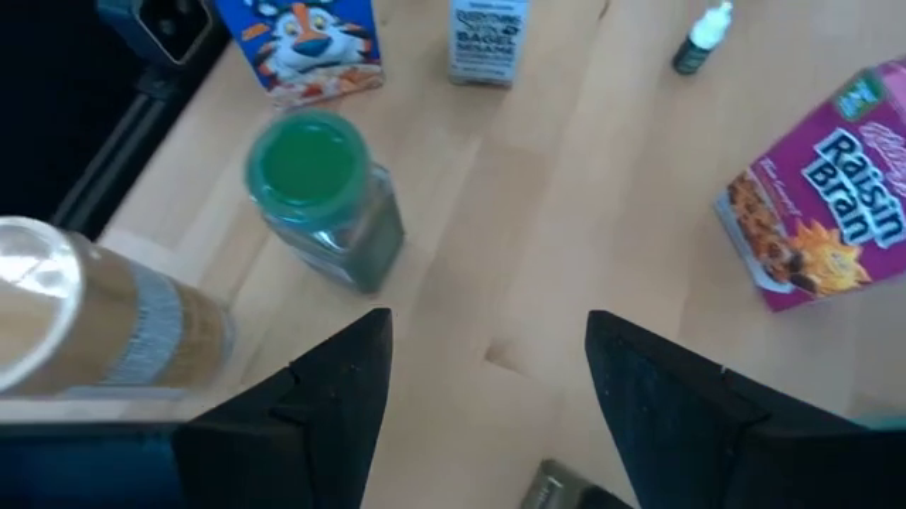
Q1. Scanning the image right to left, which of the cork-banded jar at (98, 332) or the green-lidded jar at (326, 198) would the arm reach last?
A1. the cork-banded jar

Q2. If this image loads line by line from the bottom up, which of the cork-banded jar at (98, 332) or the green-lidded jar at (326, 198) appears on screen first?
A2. the cork-banded jar

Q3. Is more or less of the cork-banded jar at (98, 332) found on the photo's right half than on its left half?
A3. less

